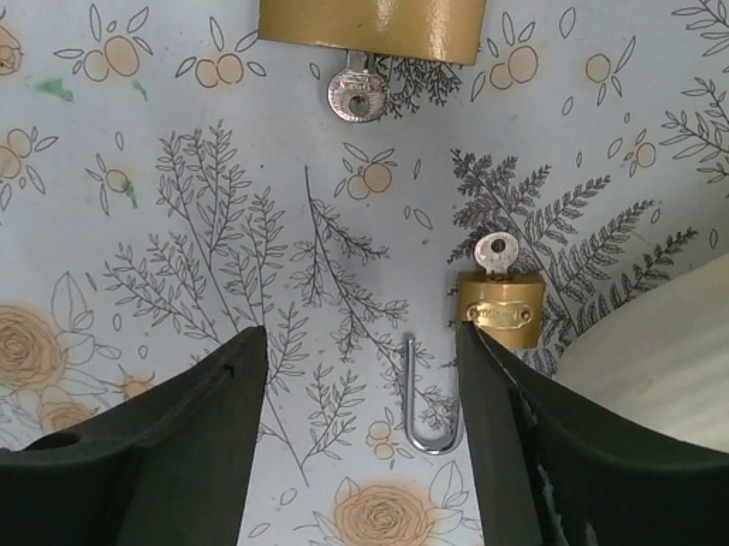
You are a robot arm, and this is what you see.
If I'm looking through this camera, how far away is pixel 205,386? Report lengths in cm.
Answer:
Maybe 10.0 cm.
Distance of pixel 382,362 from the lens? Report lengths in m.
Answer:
The depth is 0.219 m.
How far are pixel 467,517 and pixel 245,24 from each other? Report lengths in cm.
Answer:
Just about 21.5 cm.
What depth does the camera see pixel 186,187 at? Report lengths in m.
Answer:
0.198 m, roughly.
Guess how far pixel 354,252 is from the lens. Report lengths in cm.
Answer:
20.3 cm from the camera.
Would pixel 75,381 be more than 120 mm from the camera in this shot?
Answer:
Yep.
